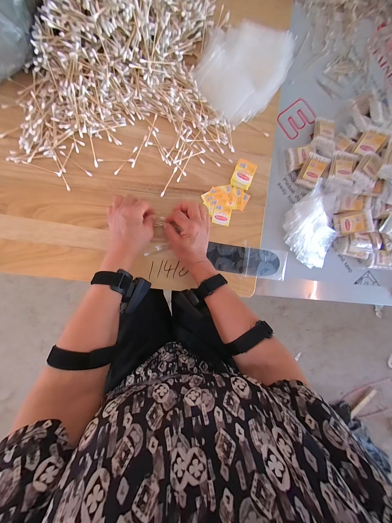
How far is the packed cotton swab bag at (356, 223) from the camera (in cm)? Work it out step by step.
Edges: (333, 225), (373, 220)
Physical size: about 10.1 cm
Size in pixels = sqrt((373 - 333)^2 + (225 - 220)^2) = 40 px
Focal length: about 190 px
Depth = focal length * physical size / size in pixels = 190 * 10.1 / 40 = 48.0 cm
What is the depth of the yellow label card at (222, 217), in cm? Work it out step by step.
Edges: (223, 205), (218, 225)
Physical size: about 4.3 cm
Size in pixels = sqrt((223 - 218)^2 + (225 - 205)^2) = 21 px
Depth = focal length * physical size / size in pixels = 190 * 4.3 / 21 = 38.9 cm
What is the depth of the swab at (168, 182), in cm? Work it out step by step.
Edges: (177, 166), (161, 197)
Physical size: about 7.3 cm
Size in pixels = sqrt((177 - 161)^2 + (197 - 166)^2) = 35 px
Depth = focal length * physical size / size in pixels = 190 * 7.3 / 35 = 39.6 cm
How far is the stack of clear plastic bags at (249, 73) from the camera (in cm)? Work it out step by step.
Edges: (272, 29), (227, 123)
Physical size: about 21.2 cm
Size in pixels = sqrt((272 - 227)^2 + (123 - 29)^2) = 104 px
Depth = focal length * physical size / size in pixels = 190 * 21.2 / 104 = 38.7 cm
